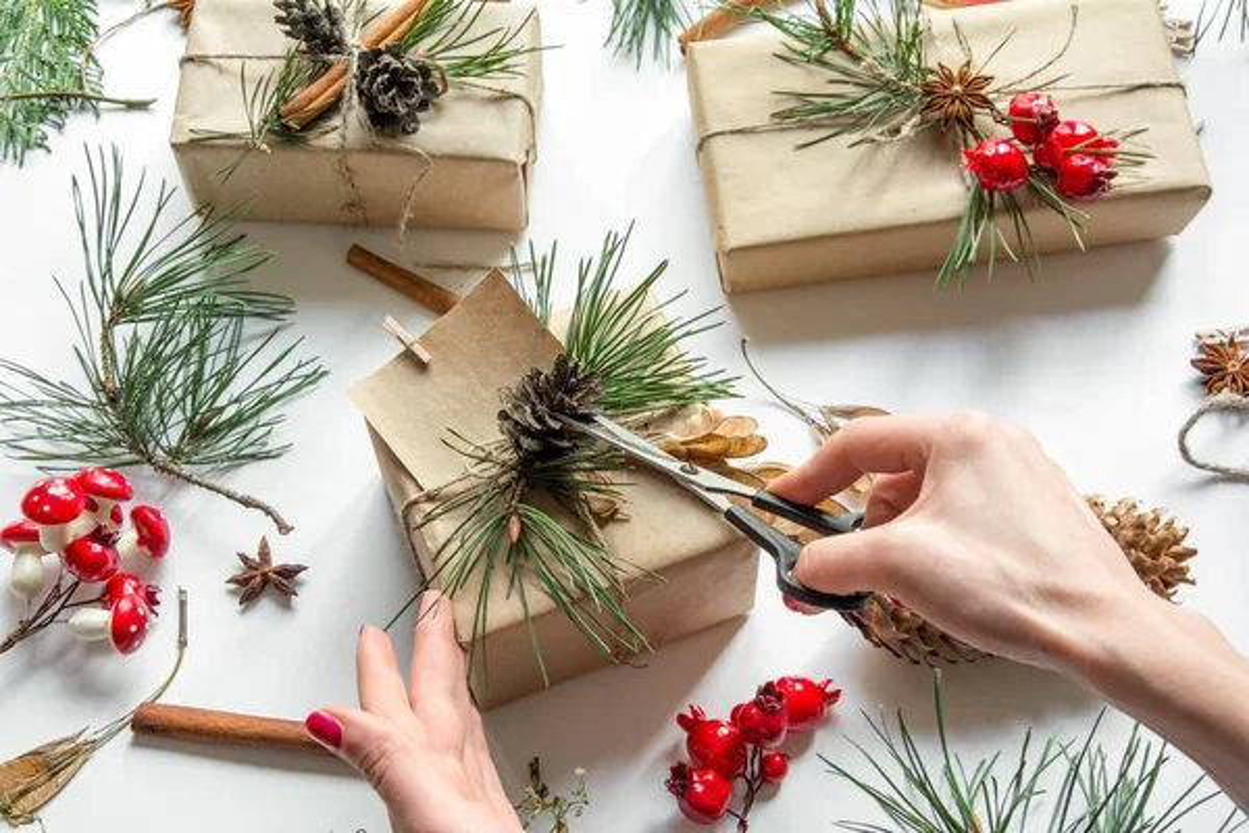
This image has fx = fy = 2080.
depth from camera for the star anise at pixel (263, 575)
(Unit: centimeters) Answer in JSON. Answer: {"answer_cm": 79.7}
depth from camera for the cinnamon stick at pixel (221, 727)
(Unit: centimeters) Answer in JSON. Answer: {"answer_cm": 77.3}
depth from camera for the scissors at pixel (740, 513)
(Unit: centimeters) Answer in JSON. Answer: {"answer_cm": 71.4}
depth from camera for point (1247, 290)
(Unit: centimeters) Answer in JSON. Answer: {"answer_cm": 85.6}
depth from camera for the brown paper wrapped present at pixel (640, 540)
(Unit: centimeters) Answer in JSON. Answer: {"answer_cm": 73.5}
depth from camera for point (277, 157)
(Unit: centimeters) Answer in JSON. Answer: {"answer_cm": 82.7}
